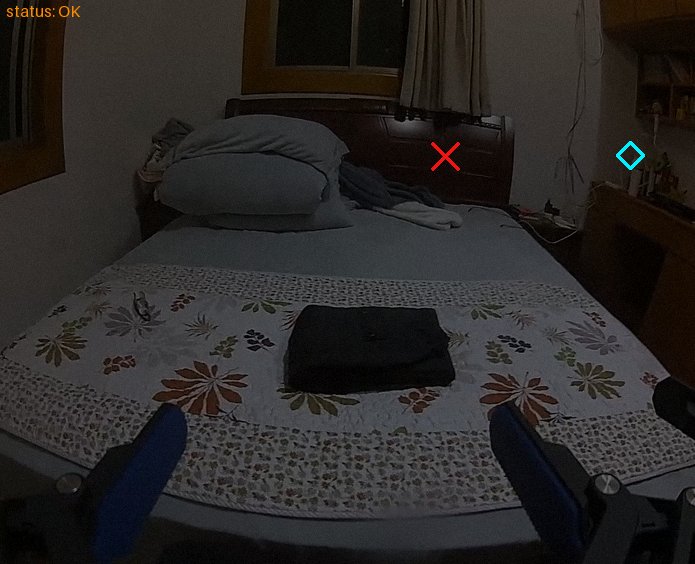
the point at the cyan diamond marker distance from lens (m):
2.26
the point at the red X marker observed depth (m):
2.33
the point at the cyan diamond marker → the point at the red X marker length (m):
1.71
